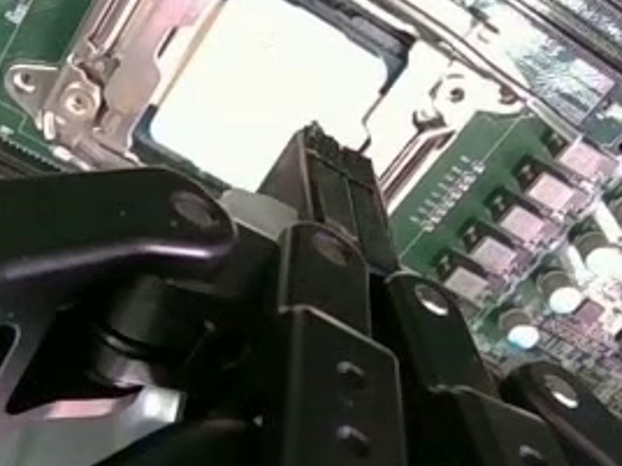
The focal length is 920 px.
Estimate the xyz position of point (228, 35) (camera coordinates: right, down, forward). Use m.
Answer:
(-0.017, -0.041, 0.193)

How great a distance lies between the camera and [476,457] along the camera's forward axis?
0.307ft

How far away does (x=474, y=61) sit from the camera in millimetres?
205

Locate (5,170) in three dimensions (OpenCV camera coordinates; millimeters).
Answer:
(-72, -15, 212)

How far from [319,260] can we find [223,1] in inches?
3.54

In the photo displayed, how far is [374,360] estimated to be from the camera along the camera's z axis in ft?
0.33

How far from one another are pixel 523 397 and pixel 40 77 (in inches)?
5.25

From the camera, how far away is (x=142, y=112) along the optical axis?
20.2cm

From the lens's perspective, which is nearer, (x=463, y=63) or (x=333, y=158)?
(x=333, y=158)

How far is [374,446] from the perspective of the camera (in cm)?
8.5

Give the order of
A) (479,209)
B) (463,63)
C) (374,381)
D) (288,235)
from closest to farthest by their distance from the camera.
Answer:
(374,381)
(288,235)
(463,63)
(479,209)

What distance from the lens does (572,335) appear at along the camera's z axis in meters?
0.25

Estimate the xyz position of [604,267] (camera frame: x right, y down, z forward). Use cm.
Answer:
(7.1, 0.9, 22.9)

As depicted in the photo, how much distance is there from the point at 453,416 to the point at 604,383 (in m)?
0.17

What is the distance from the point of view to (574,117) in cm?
21.6

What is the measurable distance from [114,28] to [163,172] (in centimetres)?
8.4

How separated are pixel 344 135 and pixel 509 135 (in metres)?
0.04

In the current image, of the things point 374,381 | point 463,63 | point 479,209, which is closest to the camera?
point 374,381

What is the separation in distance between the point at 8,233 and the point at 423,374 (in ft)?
0.17

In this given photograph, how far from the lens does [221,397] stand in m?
0.11

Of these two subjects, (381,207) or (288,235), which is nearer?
(288,235)

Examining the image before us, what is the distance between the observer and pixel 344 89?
0.20 metres
